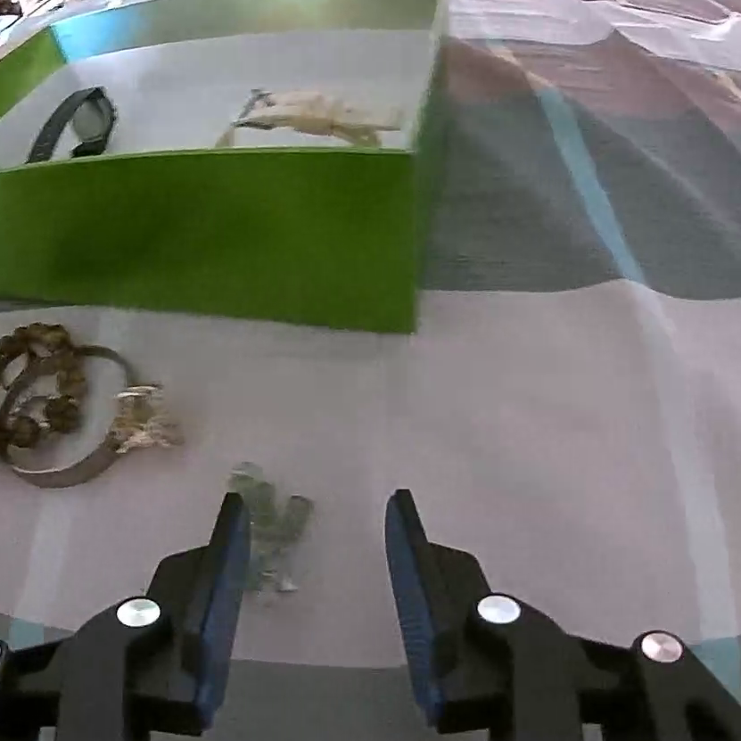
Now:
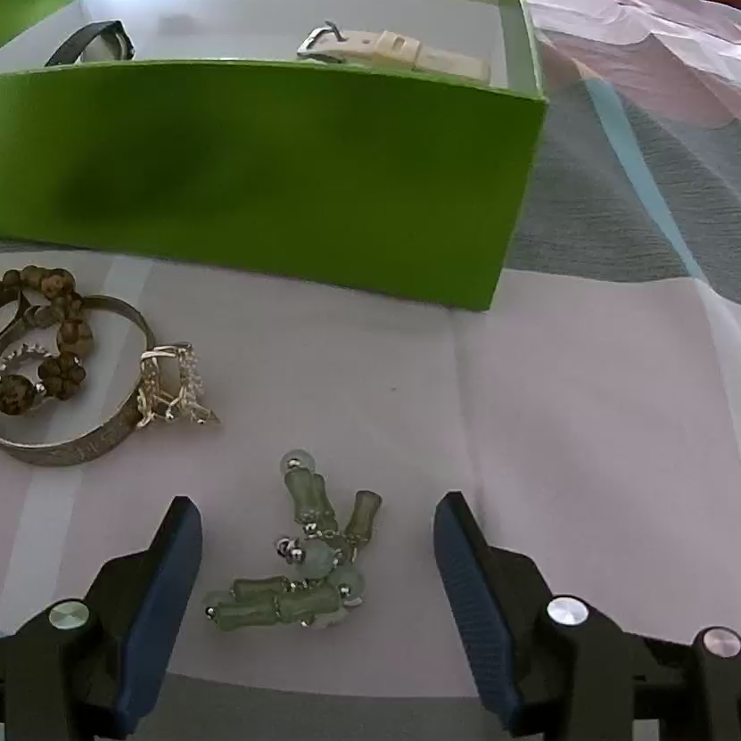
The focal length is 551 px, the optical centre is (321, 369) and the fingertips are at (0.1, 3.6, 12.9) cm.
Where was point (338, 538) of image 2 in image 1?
[274, 534]
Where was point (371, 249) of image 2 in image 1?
[304, 290]
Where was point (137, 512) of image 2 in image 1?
[124, 520]
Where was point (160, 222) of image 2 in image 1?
[138, 279]
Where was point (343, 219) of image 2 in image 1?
[276, 269]
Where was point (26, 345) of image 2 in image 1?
[34, 390]
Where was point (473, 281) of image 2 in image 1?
[394, 310]
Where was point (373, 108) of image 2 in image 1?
[288, 176]
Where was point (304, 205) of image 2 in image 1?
[243, 260]
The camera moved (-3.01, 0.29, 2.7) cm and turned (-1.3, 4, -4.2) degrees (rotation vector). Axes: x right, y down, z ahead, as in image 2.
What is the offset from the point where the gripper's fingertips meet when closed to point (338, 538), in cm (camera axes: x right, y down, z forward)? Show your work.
Match in image 1: (274, 534)
Lens distortion: small
With the camera's turn undone = (274, 534) rotated by (1.3, -4, 4.2) degrees = (224, 517)
Shift in x = 224 - 338 = -114 px
Pixels from centre = 224 - 321 = -97 px
Depth = (focal length * move right - pixels from centre * move ahead) / shift = (551 * (-3.01) - (-97) * 2.7) / (-114) = (-1658.51 - (-261.9)) / (-114) = -1396.61 / (-114) = 12.3 cm
Right of the camera = (x - centre x) * depth / focal length = (338 - 321) * 12.3 / 551 = 0.4 cm
Down from the camera = (y - centre y) * depth / focal length = (538 - 369) * 12.3 / 551 = 3.8 cm
Offset = (right, down, depth) - fingertips = (0.4, 3.8, 12.3) - (0.1, 3.6, 12.9) = (0.3, 0.2, -0.6) cm
Between the fingers? yes
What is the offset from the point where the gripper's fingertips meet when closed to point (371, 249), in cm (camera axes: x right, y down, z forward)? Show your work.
Match in image 1: (304, 290)
Lens distortion: small
With the camera's turn undone = (304, 290) rotated by (1.3, -4, 4.2) degrees = (272, 274)
Shift in x = 272 - 371 = -99 px
Pixels from centre = 272 - 321 = -49 px
Depth = (focal length * move right - pixels from centre * move ahead) / shift = (551 * (-3.01) - (-49) * 2.7) / (-99) = (-1658.51 - (-132.3)) / (-99) = -1526.21 / (-99) = 15.4 cm
Right of the camera = (x - centre x) * depth / focal length = (371 - 321) * 15.4 / 551 = 1.4 cm
Down from the camera = (y - centre y) * depth / focal length = (249 - 369) * 15.4 / 551 = -3.4 cm
Offset = (right, down, depth) - fingertips = (1.4, -3.4, 15.4) - (0.1, 3.6, 12.9) = (1.3, -7.0, 2.5) cm
Between the fingers? no
